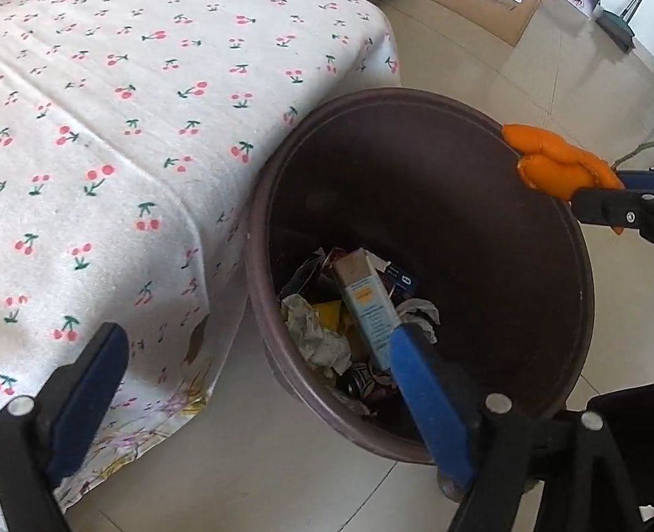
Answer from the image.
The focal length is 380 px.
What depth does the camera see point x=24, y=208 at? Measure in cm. 12.9
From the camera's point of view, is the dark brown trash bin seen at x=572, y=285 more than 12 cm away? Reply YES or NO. YES.
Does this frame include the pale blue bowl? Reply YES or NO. NO.
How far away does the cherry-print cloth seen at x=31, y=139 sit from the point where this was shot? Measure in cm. 14.5
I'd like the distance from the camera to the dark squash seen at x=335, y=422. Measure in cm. Dark squash not visible.
